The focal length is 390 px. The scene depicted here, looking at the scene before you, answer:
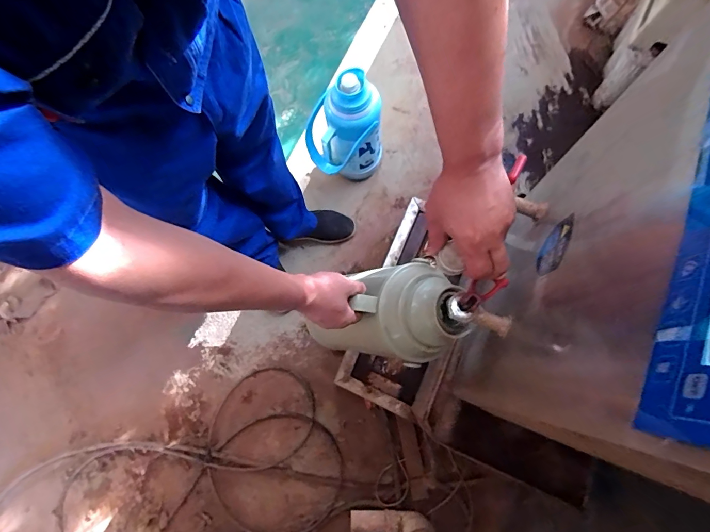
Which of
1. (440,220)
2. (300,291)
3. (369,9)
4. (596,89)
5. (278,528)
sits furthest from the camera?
(369,9)

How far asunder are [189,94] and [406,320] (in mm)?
430

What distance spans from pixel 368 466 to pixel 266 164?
0.832 metres

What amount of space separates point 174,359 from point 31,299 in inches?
19.97

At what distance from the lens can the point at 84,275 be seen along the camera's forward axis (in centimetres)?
28.6

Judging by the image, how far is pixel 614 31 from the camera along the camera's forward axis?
1285 mm

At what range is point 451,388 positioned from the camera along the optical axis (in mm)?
734

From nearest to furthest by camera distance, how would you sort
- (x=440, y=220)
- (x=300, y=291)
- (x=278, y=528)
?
(x=440, y=220) → (x=300, y=291) → (x=278, y=528)

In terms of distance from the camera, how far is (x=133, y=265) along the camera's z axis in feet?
1.022

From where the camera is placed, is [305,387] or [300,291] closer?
[300,291]

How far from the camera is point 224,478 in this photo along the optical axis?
104.7 centimetres

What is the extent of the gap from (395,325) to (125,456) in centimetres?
97.9

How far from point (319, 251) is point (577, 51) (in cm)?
113.0

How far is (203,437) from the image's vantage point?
1.086m

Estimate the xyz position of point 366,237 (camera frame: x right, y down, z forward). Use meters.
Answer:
(0.035, -0.089, 1.207)

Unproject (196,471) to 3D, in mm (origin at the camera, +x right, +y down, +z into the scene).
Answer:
(-441, 572, 1075)

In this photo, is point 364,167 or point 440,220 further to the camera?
point 364,167

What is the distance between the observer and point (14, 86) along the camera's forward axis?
211 mm

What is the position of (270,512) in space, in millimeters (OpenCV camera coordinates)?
(-227, 654, 1037)

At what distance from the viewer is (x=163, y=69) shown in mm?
418

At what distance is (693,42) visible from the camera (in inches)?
33.81

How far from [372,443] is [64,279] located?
3.172ft

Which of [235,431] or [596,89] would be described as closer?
[235,431]
